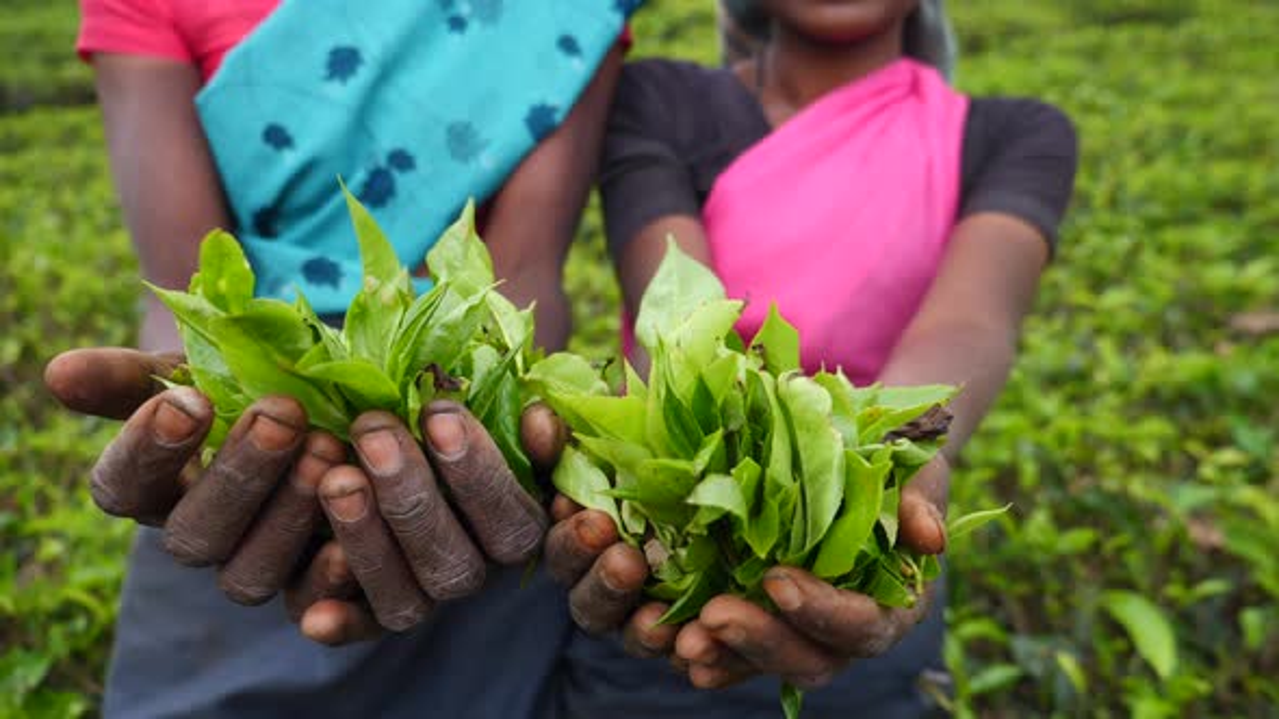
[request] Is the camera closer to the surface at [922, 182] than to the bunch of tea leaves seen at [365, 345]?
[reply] no
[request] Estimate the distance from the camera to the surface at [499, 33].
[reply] 98.0 centimetres
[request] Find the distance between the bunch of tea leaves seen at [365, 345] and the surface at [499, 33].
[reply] 31.9 centimetres
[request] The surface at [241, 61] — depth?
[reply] 93.3 centimetres
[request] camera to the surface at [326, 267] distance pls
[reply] 96.0 centimetres
